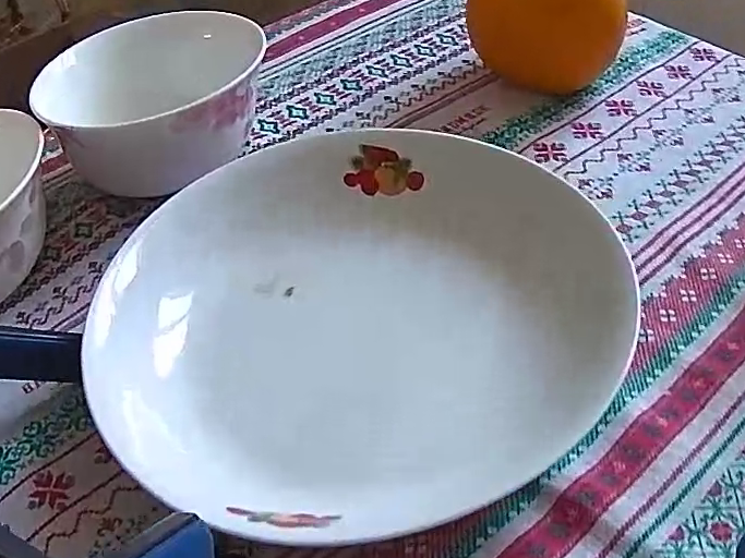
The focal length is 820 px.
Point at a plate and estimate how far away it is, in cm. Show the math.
Position in the image: (356, 336)
Opposite edges: (81, 360), (637, 314)
Span in the image = sqrt((637 - 81)^2 + (360 - 314)^2) = 558 px
Physical span: about 17.6 cm
Depth = focal length * physical span / span in the image = 820 * 17.6 / 558 = 25.9 cm
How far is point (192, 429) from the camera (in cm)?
25.2
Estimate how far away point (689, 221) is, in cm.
32.9
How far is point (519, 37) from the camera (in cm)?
37.4
